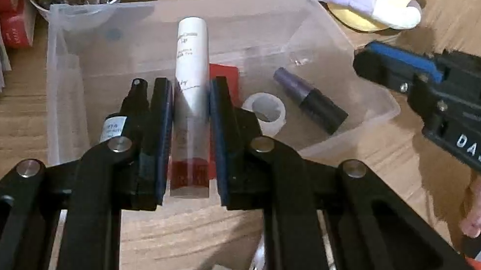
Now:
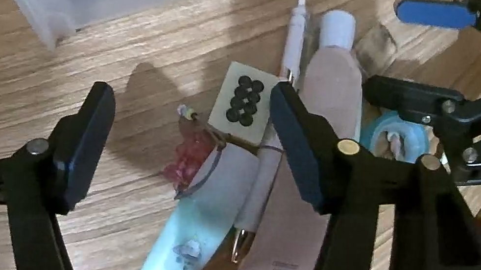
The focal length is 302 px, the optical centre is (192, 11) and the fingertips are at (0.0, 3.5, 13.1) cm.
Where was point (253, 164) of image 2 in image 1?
out of view
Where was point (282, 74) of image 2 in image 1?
out of view
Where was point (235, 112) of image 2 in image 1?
out of view
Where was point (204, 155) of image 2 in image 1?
out of view
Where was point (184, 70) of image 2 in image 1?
[182, 261]
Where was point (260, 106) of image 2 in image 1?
out of view
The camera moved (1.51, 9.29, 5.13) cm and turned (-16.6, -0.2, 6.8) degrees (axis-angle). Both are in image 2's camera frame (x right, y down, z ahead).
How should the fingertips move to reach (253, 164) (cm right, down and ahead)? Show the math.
Same point in image 1: out of view, so can't triangulate
Depth ≈ 11.3 cm
Right of the camera ≈ 2.6 cm
Down from the camera ≈ 6.4 cm
Offset = (right, down, depth) − fingertips = (2.6, 6.4, 11.3) − (0.0, 3.5, 13.1) = (2.6, 2.9, -1.8) cm
Is that point where the fingertips would close? no
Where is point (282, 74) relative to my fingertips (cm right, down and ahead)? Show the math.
Same point in image 1: out of view, so can't triangulate
Depth ≈ 14.1 cm
Right of the camera ≈ 4.4 cm
Down from the camera ≈ 3.1 cm
Offset = (right, down, depth) − fingertips = (4.4, 3.1, 14.1) − (0.0, 3.5, 13.1) = (4.4, -0.4, 1.0) cm
Is that point where the fingertips would close? maybe
